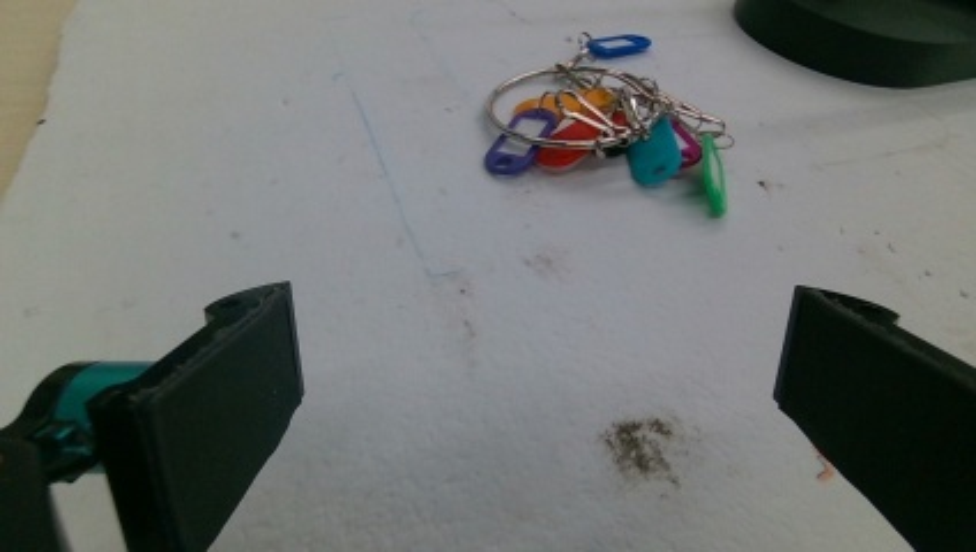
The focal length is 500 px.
Operator: Do you know how wide the blue tag @ (x=652, y=155) is, in centimetres? Tell me briefly.
Robot: Width-wise, the blue tag @ (x=652, y=155) comes in at 2.6 centimetres.
Operator: Find the distance between the blue tag @ (x=652, y=155) and the camera. (Unit: centimetres) Tell me briefly.
Robot: From the lens, the blue tag @ (x=652, y=155) is about 22.8 centimetres away.
